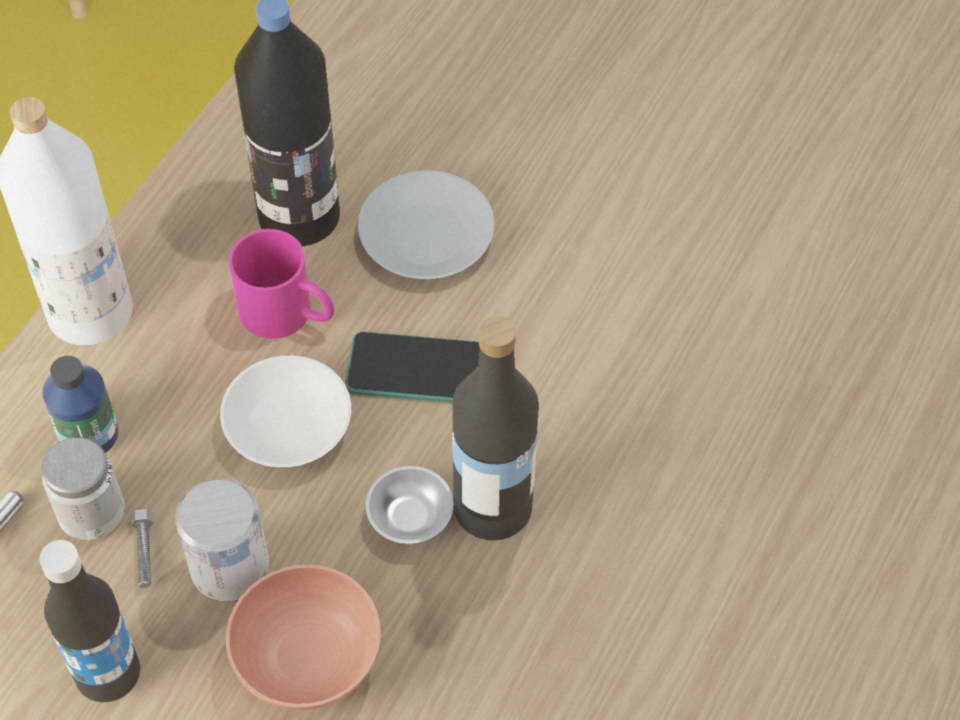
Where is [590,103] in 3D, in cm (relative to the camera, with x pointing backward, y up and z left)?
(-199.5, 28.7, -12.4)

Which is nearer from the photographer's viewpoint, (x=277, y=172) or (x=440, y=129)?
(x=277, y=172)

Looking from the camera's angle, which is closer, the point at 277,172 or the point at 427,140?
the point at 277,172

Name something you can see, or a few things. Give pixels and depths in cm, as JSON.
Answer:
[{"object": "bottle", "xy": [88, 626], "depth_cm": 148.5}]

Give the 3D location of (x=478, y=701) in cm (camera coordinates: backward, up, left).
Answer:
(-160.9, -30.8, 0.1)

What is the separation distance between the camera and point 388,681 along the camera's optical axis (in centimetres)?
161.9

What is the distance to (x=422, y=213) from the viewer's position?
1.905 meters

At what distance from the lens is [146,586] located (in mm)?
1661

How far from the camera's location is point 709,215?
6.269ft

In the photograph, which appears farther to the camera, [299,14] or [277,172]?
[299,14]

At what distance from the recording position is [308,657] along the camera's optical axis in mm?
1627

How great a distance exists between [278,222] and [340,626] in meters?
0.450

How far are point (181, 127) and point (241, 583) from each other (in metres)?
1.590

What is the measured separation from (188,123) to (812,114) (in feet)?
4.606

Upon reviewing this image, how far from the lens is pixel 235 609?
160.2 centimetres

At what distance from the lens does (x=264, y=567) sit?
5.429 ft

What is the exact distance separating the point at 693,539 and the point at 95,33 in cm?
189.5

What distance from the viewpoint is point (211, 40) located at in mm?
3184
